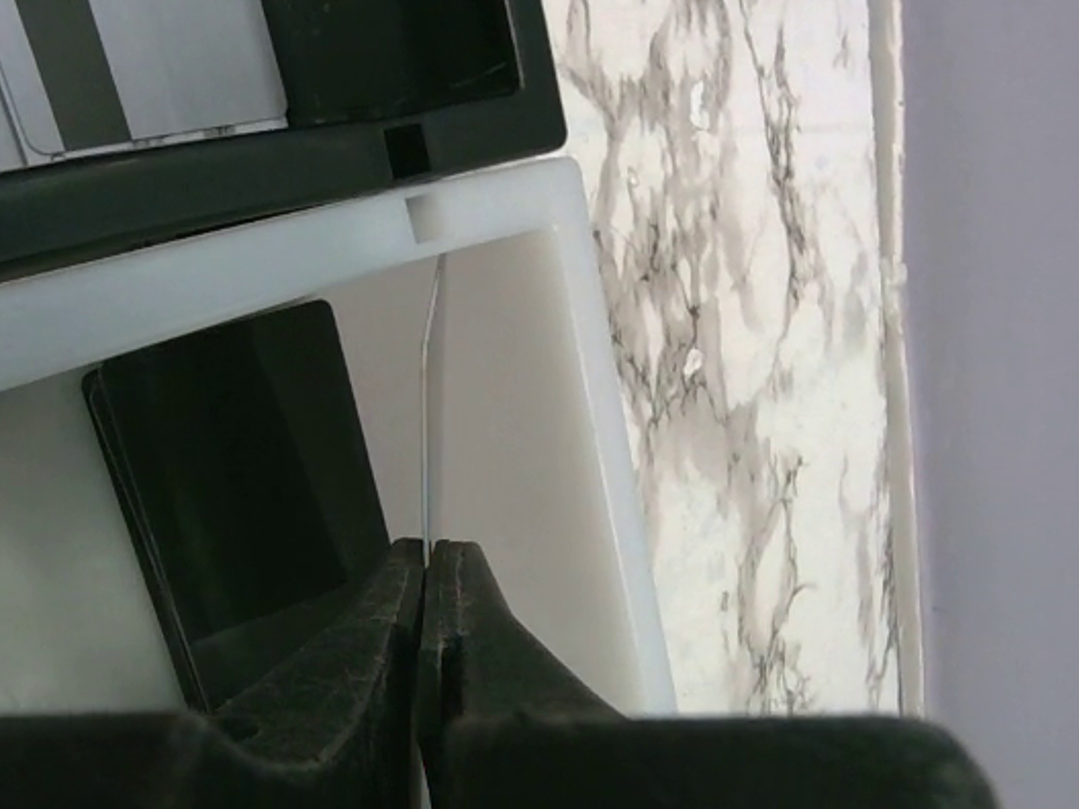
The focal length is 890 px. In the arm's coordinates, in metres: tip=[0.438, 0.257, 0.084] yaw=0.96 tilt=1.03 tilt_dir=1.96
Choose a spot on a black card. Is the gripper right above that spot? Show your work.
Black card: at (236, 468)
Where the gripper would land: (262, 515)
Error right in the picture: about -0.005 m
Error up in the picture: about 0.011 m
Picture right, in the arm's axes = (cos(yaw), sin(yaw)) = (cos(0.96), sin(0.96)) = (0.574, 0.819)
Picture up, in the arm's axes = (-sin(yaw), cos(yaw)) = (-0.819, 0.574)
Move = error right * picture right + error up * picture up = -0.005 * (0.574, 0.819) + 0.011 * (-0.819, 0.574) = (-0.012, 0.002) m
Goal = tip + move = (0.438, 0.257) + (-0.012, 0.002) = (0.426, 0.259) m
Distance to move = sqrt((-0.012)^2 + 0.002^2) = 0.012 m
Lined up (within 0.02 m)? 0.012 < 0.02, so yes
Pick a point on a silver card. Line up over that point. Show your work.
Silver card: at (123, 39)
Where the gripper would land: (262, 515)
Error right in the picture: about -0.029 m
Error up in the picture: about 0.093 m
Picture right, in the arm's axes = (cos(yaw), sin(yaw)) = (cos(0.96), sin(0.96)) = (0.574, 0.819)
Picture up, in the arm's axes = (-sin(yaw), cos(yaw)) = (-0.819, 0.574)
Move = error right * picture right + error up * picture up = -0.029 * (0.574, 0.819) + 0.093 * (-0.819, 0.574) = (-0.093, 0.030) m
Goal = tip + move = (0.438, 0.257) + (-0.093, 0.030) = (0.345, 0.287) m
Distance to move = sqrt((-0.093)^2 + 0.030^2) = 0.098 m
Lined up to begin with (within 0.02 m)? 0.098 >= 0.02, so no
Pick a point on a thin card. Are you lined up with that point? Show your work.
Thin card: at (426, 401)
Where the gripper would land: (262, 515)
Error right in the picture: about 0.023 m
Error up in the picture: about 0.025 m
Picture right, in the arm's axes = (cos(yaw), sin(yaw)) = (cos(0.96), sin(0.96)) = (0.574, 0.819)
Picture up, in the arm's axes = (-sin(yaw), cos(yaw)) = (-0.819, 0.574)
Move = error right * picture right + error up * picture up = 0.023 * (0.574, 0.819) + 0.025 * (-0.819, 0.574) = (-0.007, 0.033) m
Goal = tip + move = (0.438, 0.257) + (-0.007, 0.033) = (0.431, 0.290) m
Distance to move = sqrt((-0.007)^2 + 0.033^2) = 0.034 m
Lined up (within 0.02 m)? 0.034 >= 0.02, so no
